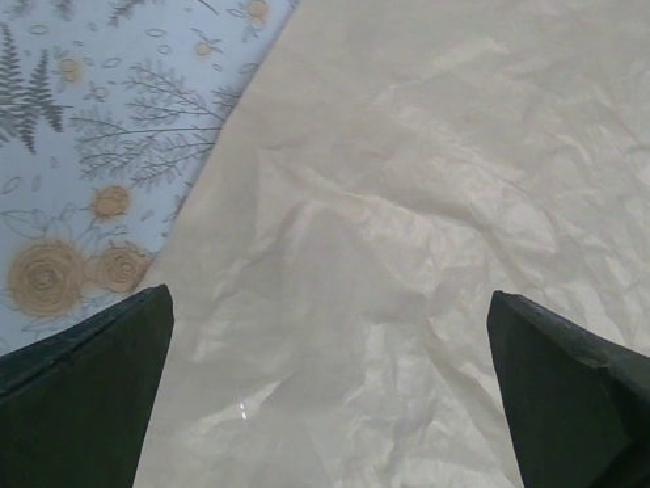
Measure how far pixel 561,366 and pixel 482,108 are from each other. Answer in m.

0.283

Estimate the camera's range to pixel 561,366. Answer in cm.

10.1

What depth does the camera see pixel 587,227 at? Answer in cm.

36.0

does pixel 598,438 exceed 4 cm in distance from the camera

Yes

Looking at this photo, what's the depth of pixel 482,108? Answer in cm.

35.6

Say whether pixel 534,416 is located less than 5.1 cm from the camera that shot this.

No

